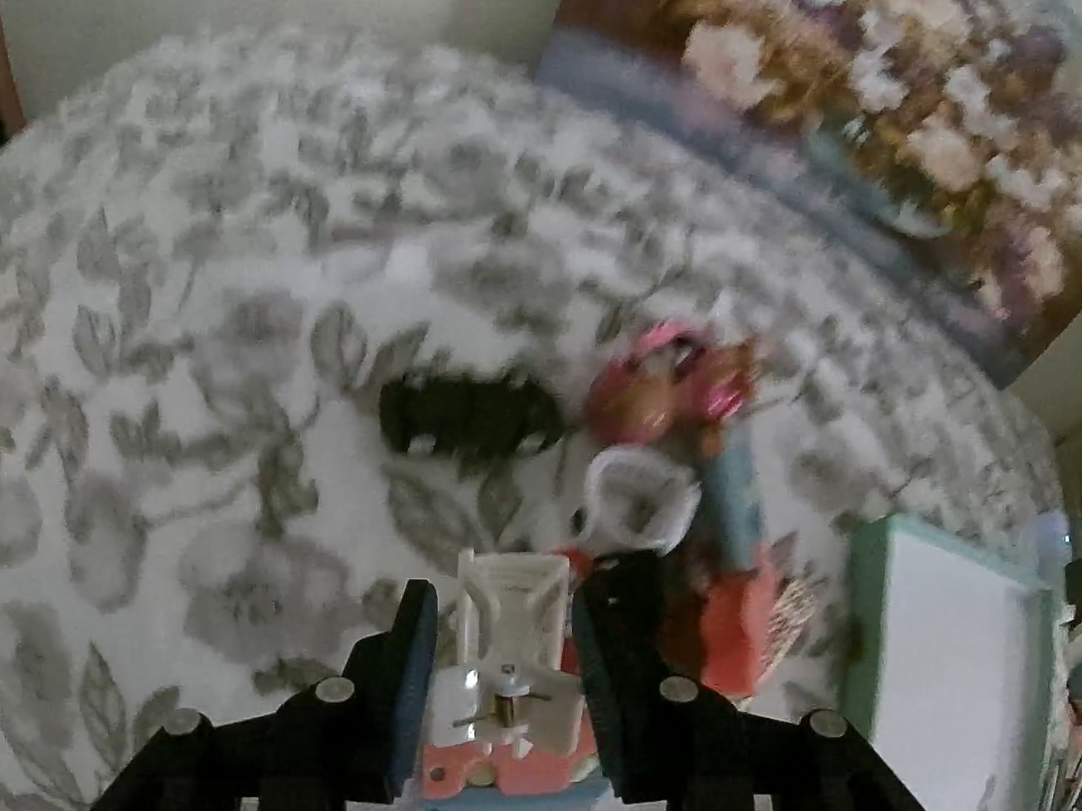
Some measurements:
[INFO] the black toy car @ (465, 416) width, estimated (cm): 3.5
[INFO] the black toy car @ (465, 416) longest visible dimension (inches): 2.9
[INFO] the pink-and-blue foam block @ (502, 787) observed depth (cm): 15.2
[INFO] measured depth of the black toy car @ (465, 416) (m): 0.198
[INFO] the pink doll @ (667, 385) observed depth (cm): 20.8
